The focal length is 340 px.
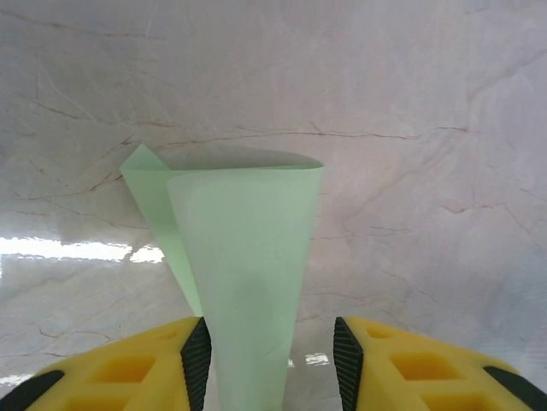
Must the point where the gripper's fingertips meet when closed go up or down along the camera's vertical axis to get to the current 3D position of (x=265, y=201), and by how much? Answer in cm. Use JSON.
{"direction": "up", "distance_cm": 3.7}

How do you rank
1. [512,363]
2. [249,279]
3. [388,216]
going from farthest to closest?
[512,363]
[388,216]
[249,279]

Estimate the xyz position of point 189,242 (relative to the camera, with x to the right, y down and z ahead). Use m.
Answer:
(-0.031, 0.014, 0.133)

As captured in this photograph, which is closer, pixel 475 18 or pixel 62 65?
pixel 62 65

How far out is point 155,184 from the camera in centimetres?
11.8

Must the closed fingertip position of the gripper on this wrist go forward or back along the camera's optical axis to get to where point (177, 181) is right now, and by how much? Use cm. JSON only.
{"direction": "forward", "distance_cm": 2.9}

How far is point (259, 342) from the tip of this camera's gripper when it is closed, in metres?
0.09

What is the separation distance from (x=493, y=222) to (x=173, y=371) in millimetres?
246

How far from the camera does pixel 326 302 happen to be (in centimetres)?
18.5

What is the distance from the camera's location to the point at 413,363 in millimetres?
71

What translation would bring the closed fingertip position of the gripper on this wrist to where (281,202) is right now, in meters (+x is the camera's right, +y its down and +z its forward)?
(0.005, -0.037, 0.052)

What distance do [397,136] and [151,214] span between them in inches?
4.67

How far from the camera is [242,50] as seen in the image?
115 millimetres

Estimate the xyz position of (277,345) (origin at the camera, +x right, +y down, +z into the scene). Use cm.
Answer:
(0.5, 7.4, 17.9)

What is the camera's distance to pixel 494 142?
20.0 cm

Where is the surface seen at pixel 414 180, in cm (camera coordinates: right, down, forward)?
(7.9, -1.4, 18.0)

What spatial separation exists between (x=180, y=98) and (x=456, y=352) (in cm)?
10.4

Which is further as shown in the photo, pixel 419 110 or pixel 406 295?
pixel 406 295

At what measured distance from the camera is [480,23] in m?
0.16

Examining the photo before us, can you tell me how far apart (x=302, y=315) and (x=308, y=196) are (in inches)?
2.73

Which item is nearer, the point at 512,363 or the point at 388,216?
the point at 388,216

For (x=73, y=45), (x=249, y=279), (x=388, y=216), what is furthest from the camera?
(x=388, y=216)

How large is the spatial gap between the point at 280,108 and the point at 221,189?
0.127ft

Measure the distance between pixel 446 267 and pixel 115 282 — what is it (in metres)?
0.21

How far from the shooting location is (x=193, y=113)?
0.12 meters

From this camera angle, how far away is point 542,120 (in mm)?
214

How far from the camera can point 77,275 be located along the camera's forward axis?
0.386 ft
